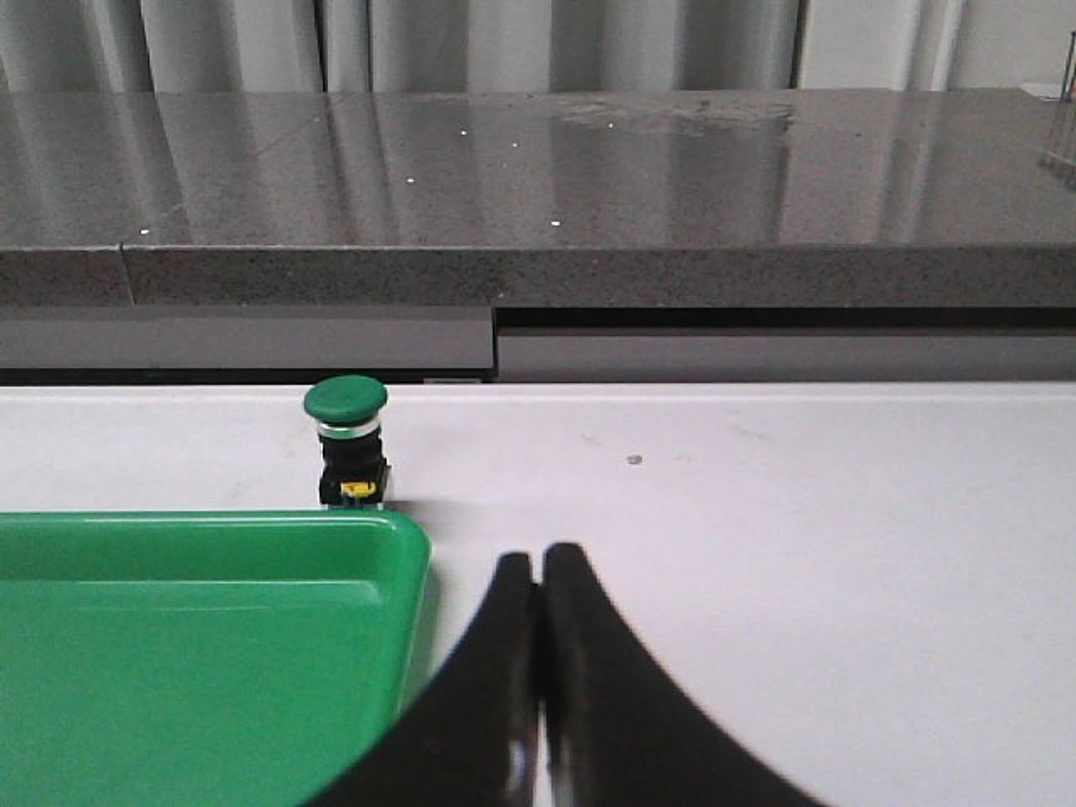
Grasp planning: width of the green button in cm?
approximately 3.6 centimeters
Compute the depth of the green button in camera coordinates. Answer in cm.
approximately 38.3 centimeters
